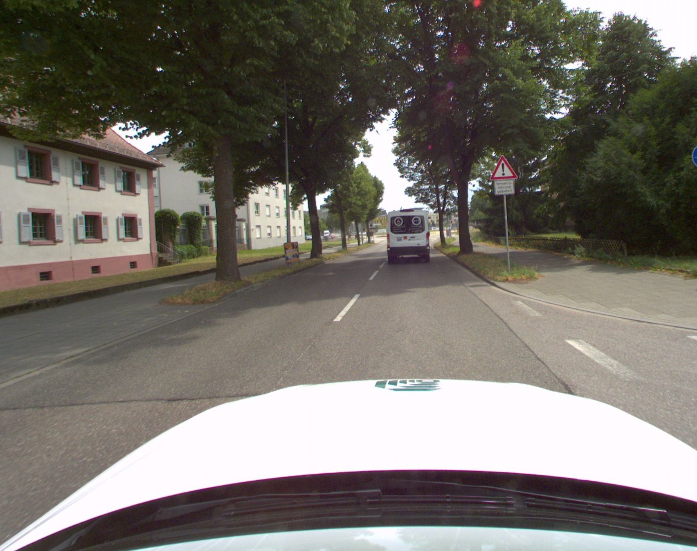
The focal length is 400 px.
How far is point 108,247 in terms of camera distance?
25917 millimetres

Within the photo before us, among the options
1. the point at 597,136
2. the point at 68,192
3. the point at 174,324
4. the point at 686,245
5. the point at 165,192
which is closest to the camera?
the point at 174,324

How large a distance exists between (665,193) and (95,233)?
28061 mm

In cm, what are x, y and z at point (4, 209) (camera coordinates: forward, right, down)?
(1982, -1511, -305)

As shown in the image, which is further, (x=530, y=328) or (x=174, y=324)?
(x=174, y=324)

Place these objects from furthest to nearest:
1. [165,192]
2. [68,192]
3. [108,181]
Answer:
[165,192] > [108,181] > [68,192]

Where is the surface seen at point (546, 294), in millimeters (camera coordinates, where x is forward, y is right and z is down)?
(8316, 4381, 432)

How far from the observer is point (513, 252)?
19.9 m

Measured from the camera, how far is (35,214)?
21303 millimetres

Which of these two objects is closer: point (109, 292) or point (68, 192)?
point (109, 292)

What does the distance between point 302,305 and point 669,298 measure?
7.37 meters

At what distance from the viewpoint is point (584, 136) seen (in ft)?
65.3

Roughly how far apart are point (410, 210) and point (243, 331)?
12070mm

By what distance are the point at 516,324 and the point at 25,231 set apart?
23137 millimetres

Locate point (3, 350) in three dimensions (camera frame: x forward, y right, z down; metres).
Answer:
(6.86, -5.04, 1.05)

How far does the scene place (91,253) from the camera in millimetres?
24654

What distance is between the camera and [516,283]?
9.95 m

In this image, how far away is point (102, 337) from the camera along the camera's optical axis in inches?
294

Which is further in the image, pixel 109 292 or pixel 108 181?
pixel 108 181

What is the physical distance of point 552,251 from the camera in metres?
17.0

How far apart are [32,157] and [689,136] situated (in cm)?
2788

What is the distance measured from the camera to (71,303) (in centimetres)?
1176

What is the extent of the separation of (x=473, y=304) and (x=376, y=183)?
46860 mm
